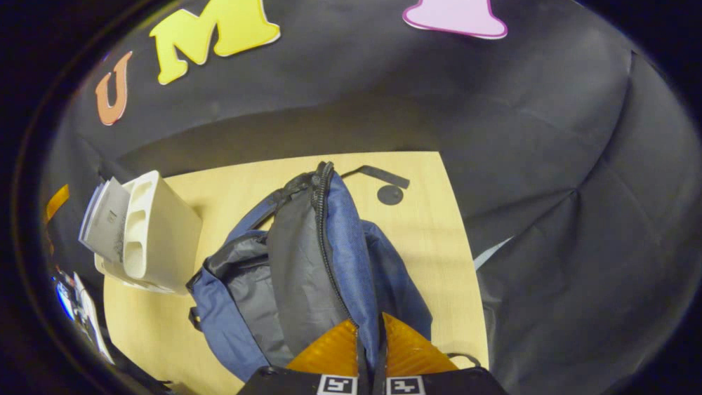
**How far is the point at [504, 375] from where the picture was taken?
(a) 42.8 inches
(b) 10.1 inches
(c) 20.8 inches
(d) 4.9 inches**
c

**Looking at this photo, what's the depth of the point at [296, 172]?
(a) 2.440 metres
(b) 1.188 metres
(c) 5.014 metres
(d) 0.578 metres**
d

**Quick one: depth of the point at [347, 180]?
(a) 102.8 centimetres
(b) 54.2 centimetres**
b

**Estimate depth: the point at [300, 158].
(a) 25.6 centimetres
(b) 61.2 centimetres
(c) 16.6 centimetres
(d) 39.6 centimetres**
b

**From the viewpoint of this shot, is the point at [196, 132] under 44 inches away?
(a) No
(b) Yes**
b

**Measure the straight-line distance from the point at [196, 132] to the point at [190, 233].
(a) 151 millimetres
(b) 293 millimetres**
b

